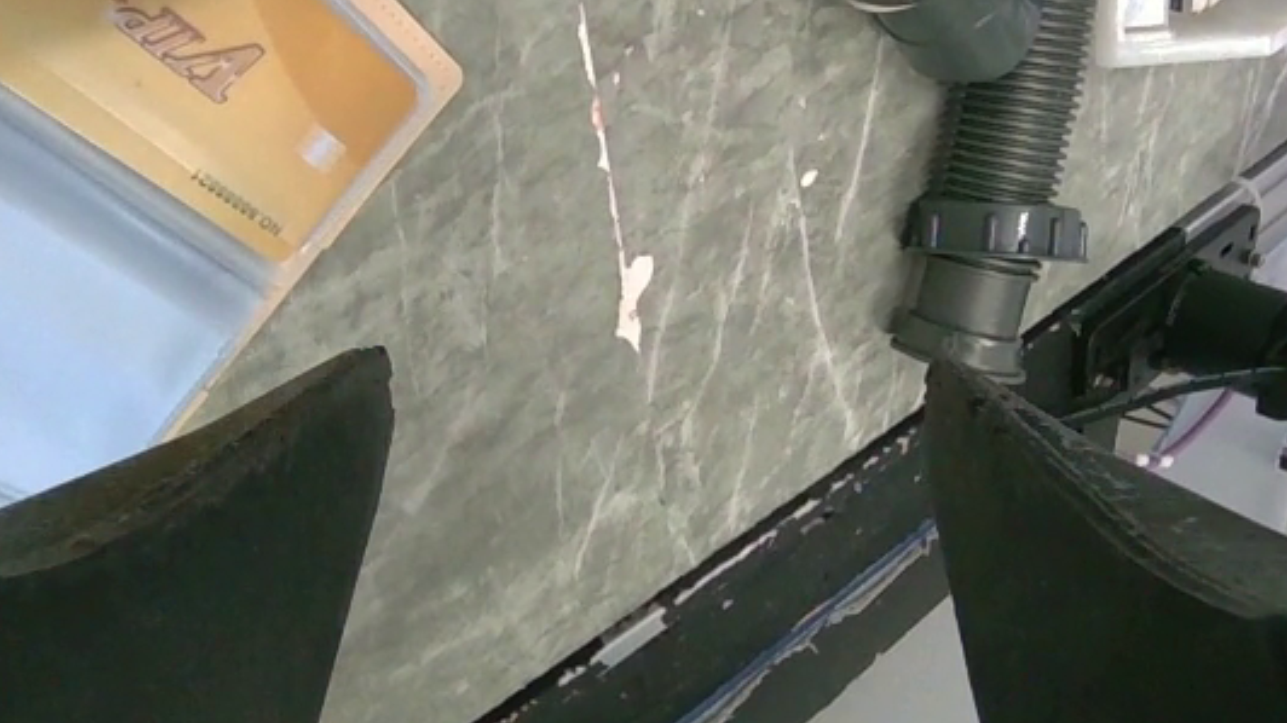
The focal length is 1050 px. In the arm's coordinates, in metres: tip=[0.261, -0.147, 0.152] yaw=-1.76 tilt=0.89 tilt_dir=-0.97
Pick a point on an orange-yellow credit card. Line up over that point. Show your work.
Orange-yellow credit card: pixel (131, 15)
Spot straight below the gripper: (295, 194)
Error right in the picture ≈ -0.031 m
Error up in the picture ≈ 0.043 m
Picture right, in the arm's axes = (cos(yaw), sin(yaw)) = (cos(-1.76), sin(-1.76)) = (-0.188, -0.982)
Picture up, in the arm's axes = (-sin(yaw), cos(yaw)) = (0.982, -0.188)
Move = error right · picture right + error up · picture up = -0.031 · (-0.188, -0.982) + 0.043 · (0.982, -0.188) = (0.048, 0.022) m
Target = tip + move = (0.261, -0.147) + (0.048, 0.022) = (0.309, -0.125) m
Distance to move = √(0.048² + 0.022²) = 0.053 m
Already lined up (within 0.02 m)? 0.053 ≥ 0.02, so no
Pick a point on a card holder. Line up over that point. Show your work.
Card holder: pixel (32, 184)
Spot straight below the gripper: (295, 194)
Error right in the picture ≈ -0.053 m
Error up in the picture ≈ 0.010 m
Picture right, in the arm's axes = (cos(yaw), sin(yaw)) = (cos(-1.76), sin(-1.76)) = (-0.188, -0.982)
Picture up, in the arm's axes = (-sin(yaw), cos(yaw)) = (0.982, -0.188)
Move = error right · picture right + error up · picture up = -0.053 · (-0.188, -0.982) + 0.010 · (0.982, -0.188) = (0.020, 0.050) m
Target = tip + move = (0.261, -0.147) + (0.020, 0.050) = (0.281, -0.097) m
Distance to move = √(0.020² + 0.050²) = 0.054 m
Already lined up (within 0.02 m)? 0.054 ≥ 0.02, so no
